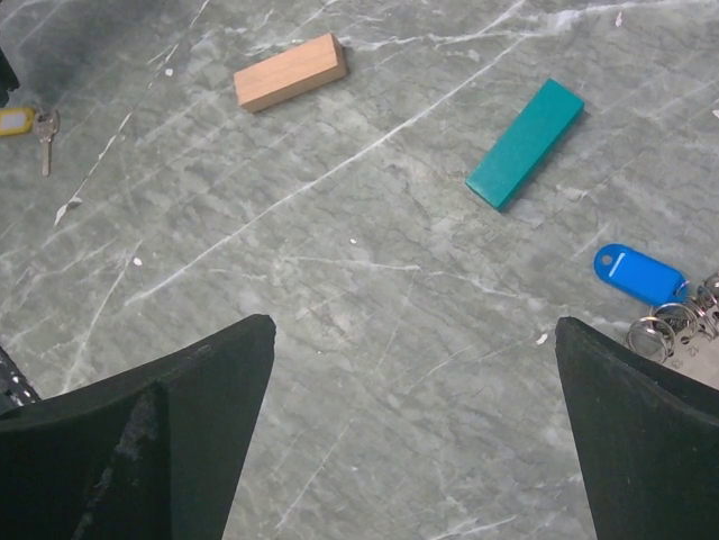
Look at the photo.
Of the left or right border of the picture, which does the yellow key tag at (12,120) sit nearer to?
Answer:
left
If the wrist turned the camera away from the blue key at (630,270), would it be turning left or right?
Answer:
left
To tow the teal block at (542,124) closer to the centre of the photo, which side of it should the rope be tied to, right or left?
Answer:
left
The gripper is over the yellow key tag at (12,120) and must go to the teal block at (542,124). Which way across the image should it move, right or left?
Answer:
right
Using a depth slice that isolates whichever of the yellow key tag at (12,120) and the teal block at (542,124) is nearer, would the slice exclude the teal block at (542,124)?
Answer:
no
